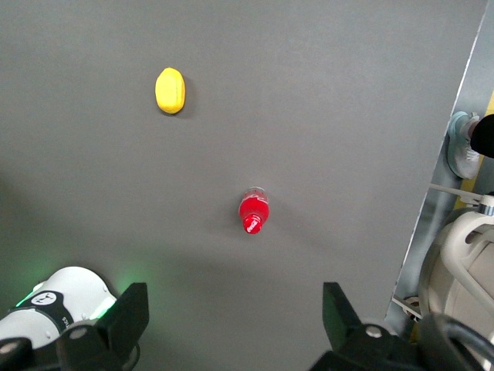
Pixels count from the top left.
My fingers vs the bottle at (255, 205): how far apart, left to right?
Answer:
right: 1.5 cm
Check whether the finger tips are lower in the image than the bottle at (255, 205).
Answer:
yes
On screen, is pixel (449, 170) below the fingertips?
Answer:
no
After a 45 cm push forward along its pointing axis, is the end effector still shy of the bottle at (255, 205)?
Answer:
no
